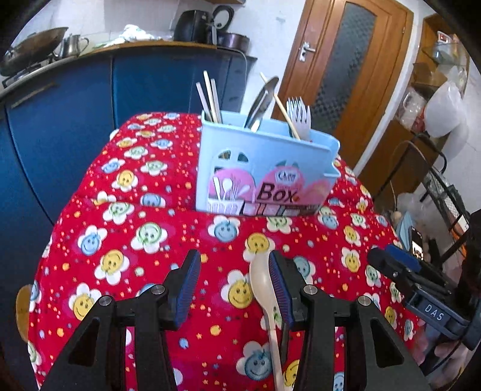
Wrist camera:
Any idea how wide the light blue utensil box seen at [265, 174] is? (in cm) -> 12.6
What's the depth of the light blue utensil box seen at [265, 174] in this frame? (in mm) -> 199
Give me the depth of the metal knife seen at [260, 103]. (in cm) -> 19.9
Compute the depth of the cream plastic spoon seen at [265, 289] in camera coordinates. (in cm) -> 16.5
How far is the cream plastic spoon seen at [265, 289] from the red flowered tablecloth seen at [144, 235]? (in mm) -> 139
